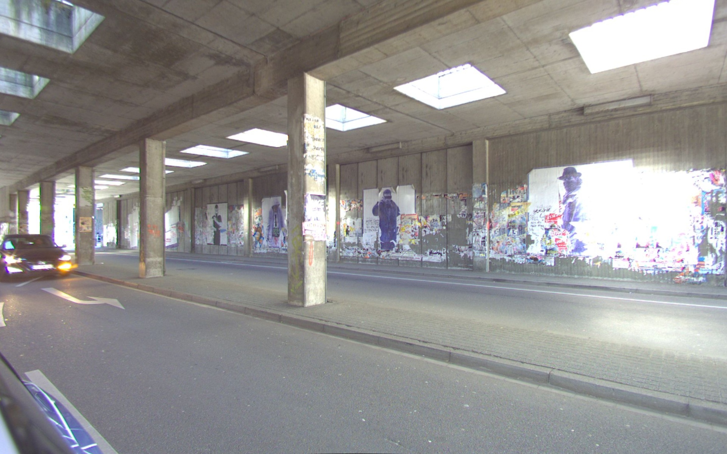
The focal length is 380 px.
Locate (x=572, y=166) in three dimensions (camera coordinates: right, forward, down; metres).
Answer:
(6.44, 11.36, -1.74)

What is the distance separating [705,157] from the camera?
9.45m

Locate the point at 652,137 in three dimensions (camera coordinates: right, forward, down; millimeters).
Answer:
(7915, 10136, -2289)

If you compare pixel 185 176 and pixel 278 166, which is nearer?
pixel 278 166

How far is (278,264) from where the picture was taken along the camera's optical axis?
18383mm

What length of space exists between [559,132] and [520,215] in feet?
8.87

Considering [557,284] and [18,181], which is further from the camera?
[18,181]

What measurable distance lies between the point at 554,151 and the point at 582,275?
3.76 m

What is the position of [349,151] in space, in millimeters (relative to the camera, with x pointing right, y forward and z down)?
(-356, 16732, -3173)

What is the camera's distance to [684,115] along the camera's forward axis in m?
9.72

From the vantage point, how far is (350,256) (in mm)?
17139

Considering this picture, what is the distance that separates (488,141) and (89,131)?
13.5 metres

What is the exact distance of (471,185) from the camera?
1347 centimetres

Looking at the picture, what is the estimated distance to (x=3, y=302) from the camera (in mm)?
8520

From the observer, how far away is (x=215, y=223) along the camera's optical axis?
24864mm

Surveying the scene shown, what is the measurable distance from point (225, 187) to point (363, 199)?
11590 millimetres

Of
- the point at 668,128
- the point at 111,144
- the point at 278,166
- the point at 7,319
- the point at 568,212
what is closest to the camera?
the point at 7,319

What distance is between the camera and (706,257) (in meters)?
9.42

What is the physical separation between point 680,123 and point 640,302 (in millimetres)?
5200

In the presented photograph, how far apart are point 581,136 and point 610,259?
3579 mm

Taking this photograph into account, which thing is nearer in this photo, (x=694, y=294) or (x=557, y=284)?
(x=694, y=294)

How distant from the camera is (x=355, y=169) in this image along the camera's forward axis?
1703cm

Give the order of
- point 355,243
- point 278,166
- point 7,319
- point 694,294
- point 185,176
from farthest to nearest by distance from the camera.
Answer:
point 185,176 → point 278,166 → point 355,243 → point 694,294 → point 7,319
